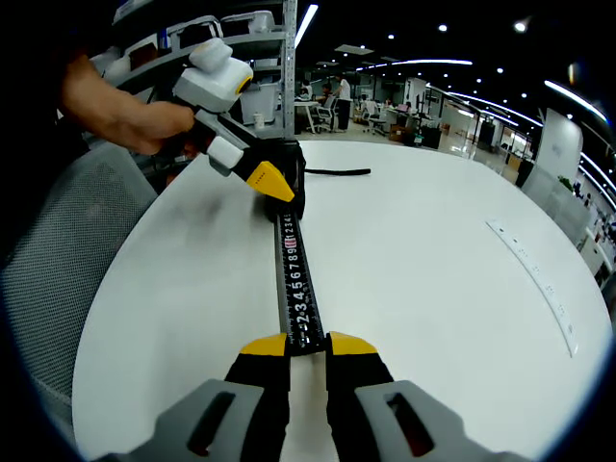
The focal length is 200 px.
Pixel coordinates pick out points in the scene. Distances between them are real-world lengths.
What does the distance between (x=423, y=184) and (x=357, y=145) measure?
0.260 meters

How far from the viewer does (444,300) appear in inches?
6.01

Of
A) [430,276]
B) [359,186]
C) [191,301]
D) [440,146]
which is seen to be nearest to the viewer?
[191,301]

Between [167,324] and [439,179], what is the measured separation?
0.529m

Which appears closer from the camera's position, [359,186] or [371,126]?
[359,186]

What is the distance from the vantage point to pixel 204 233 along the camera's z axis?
0.218 m

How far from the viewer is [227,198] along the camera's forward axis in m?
0.280

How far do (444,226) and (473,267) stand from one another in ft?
0.257

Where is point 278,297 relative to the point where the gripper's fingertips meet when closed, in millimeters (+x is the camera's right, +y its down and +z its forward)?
(-30, -14, 30)

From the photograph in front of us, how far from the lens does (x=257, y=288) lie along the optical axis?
0.165m

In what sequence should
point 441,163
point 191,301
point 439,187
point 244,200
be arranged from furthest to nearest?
1. point 441,163
2. point 439,187
3. point 244,200
4. point 191,301

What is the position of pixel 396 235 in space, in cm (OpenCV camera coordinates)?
(9.8, -0.3, 22.3)

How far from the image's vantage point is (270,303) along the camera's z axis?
0.154 meters

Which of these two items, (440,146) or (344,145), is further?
(440,146)

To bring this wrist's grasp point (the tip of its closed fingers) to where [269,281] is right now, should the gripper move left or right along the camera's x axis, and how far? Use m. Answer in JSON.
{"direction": "left", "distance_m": 0.040}

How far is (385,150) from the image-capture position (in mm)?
524

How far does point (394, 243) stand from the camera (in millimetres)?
212

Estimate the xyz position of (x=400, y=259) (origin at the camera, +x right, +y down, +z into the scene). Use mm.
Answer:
(92, 22, 194)

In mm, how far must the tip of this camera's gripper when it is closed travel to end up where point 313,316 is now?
11

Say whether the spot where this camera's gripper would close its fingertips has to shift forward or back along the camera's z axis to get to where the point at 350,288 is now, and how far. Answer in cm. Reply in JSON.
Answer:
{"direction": "forward", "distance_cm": 4.2}

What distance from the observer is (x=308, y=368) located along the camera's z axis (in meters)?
0.114

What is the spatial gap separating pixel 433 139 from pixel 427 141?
0.195 meters

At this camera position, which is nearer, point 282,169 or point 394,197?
point 282,169

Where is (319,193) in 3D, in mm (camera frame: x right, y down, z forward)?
(11, -64, 293)

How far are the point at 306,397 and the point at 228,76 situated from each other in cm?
27.2

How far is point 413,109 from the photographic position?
13.498 feet

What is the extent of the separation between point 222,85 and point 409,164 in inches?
17.74
